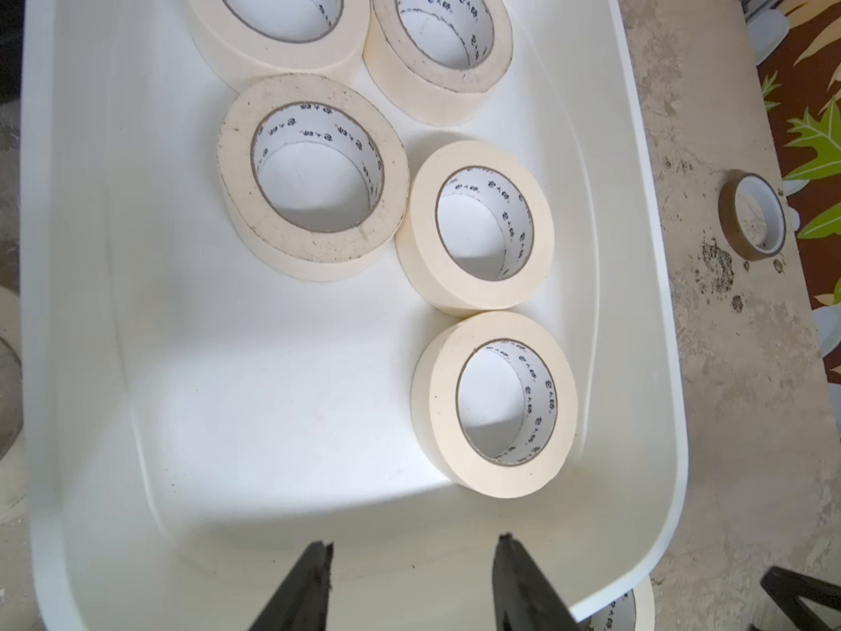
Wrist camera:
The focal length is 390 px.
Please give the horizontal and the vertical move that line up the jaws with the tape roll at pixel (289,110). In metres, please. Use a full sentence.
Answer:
Depth aside, aligning with the tape roll at pixel (289,110) needs a move of 0.080 m left and 0.099 m up.
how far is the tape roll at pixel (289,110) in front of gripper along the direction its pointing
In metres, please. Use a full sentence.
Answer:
Moving straight along its axis, the tool tip reaches the level of the tape roll at pixel (289,110) after 0.217 m.
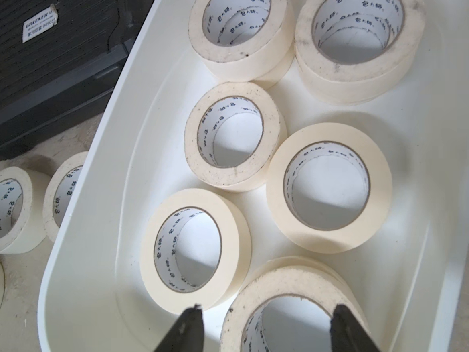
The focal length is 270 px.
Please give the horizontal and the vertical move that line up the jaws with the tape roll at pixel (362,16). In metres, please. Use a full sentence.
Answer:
Depth aside, aligning with the tape roll at pixel (362,16) needs a move of 0.110 m right and 0.094 m up.
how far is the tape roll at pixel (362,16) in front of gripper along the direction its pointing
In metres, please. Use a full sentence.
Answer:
Moving straight along its axis, the tool tip reaches the level of the tape roll at pixel (362,16) after 0.284 m.
